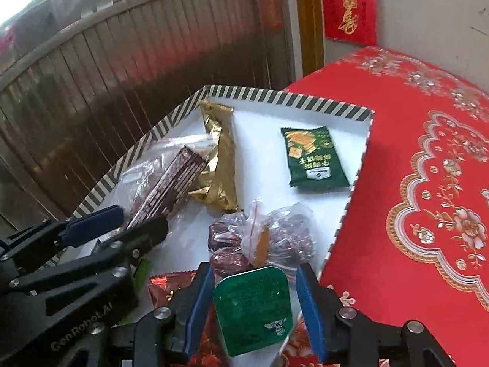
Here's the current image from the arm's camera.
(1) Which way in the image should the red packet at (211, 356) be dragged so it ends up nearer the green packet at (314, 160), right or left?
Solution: right
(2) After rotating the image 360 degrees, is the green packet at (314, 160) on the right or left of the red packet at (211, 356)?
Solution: right
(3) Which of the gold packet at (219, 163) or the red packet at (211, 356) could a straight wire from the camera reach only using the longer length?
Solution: the gold packet
